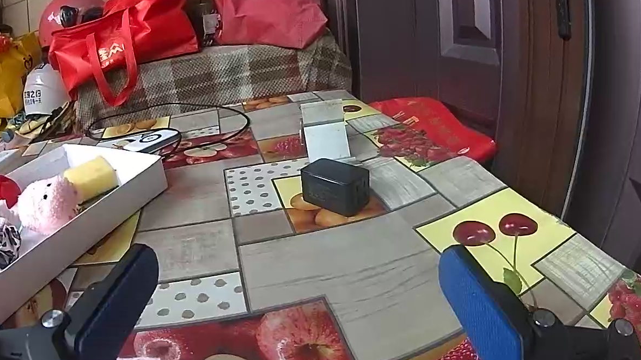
How wide do my fingers need to spread to hold the black box at (x=336, y=186)? Roughly is fine.
Roughly 50 millimeters
Estimate the camera's range to the yellow sponge at (x=95, y=176). Roughly is fine.
Roughly 317 millimeters
Roughly how long would you say the black box at (x=336, y=186) is? Roughly is fine.
Roughly 72 millimeters
How far is the yellow sponge at (x=95, y=176) away from the black box at (x=336, y=186)? Roughly is fine.
Roughly 257 millimeters
